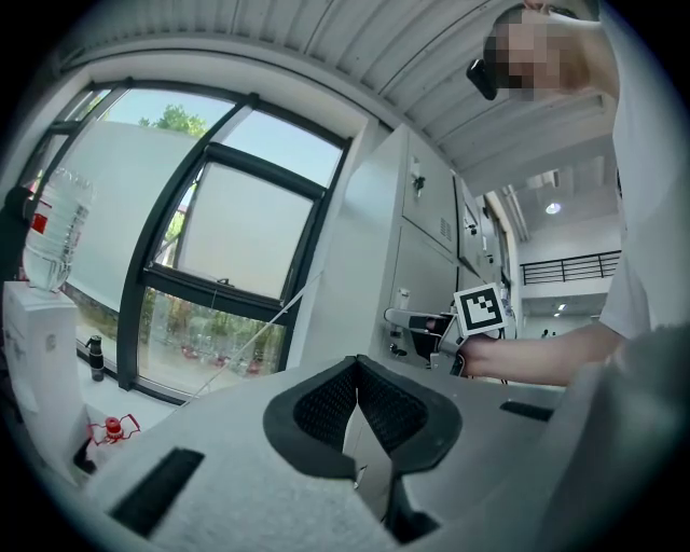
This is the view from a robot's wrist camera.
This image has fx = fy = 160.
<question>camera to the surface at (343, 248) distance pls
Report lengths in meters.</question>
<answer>0.562 m</answer>
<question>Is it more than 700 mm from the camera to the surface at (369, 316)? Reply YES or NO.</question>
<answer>NO</answer>
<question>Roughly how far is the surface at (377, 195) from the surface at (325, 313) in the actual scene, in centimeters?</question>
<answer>41.1 cm</answer>
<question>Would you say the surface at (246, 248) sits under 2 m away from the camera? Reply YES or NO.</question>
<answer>YES</answer>
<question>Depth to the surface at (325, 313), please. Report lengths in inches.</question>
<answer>21.1 in</answer>
